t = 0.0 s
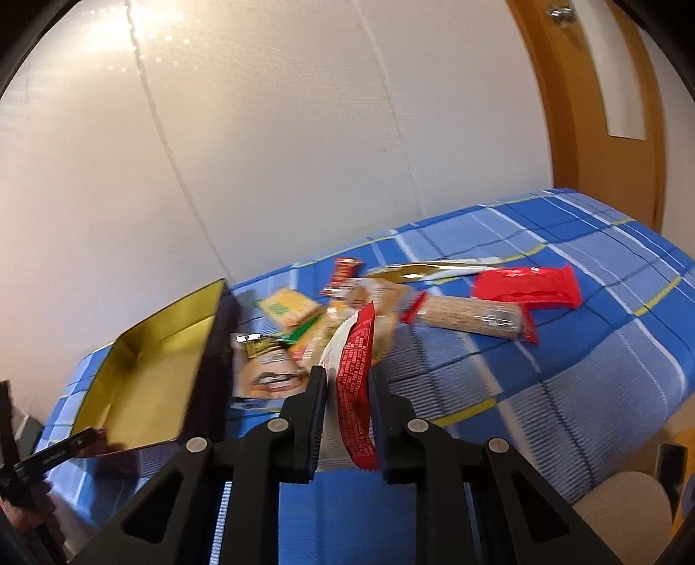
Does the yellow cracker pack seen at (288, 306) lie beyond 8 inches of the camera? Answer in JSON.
{"value": true}
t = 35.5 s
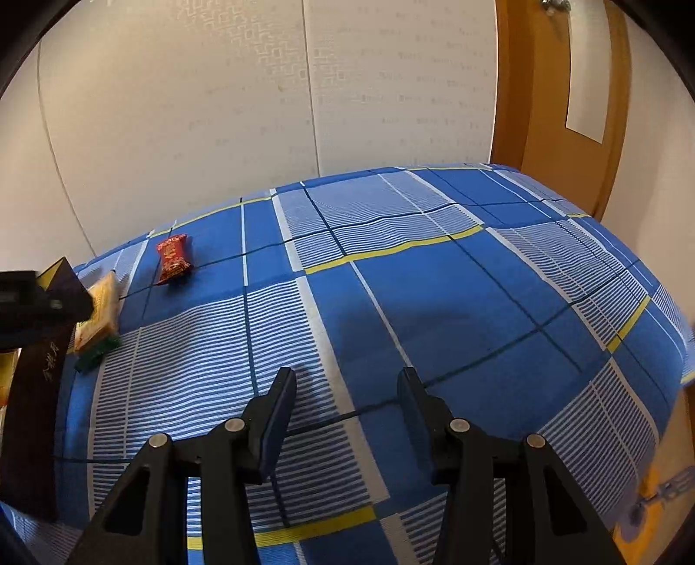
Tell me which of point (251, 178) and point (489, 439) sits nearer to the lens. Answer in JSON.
{"value": "point (489, 439)"}
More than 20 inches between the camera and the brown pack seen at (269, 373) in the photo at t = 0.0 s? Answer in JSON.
{"value": false}
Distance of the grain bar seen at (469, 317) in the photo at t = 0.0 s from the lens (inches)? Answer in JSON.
{"value_in": 8.0}
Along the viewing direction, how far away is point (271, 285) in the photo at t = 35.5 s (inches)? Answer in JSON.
{"value_in": 7.2}
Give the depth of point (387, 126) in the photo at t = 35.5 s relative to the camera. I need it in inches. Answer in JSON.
{"value_in": 13.5}
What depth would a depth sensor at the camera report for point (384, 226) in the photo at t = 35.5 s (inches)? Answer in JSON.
{"value_in": 9.1}
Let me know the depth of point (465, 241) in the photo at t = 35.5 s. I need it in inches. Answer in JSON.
{"value_in": 8.2}
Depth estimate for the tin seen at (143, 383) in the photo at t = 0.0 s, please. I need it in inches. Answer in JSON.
{"value_in": 12.2}
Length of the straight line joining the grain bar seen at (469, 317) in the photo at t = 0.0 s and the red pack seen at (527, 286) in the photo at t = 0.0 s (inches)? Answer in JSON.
{"value_in": 3.1}
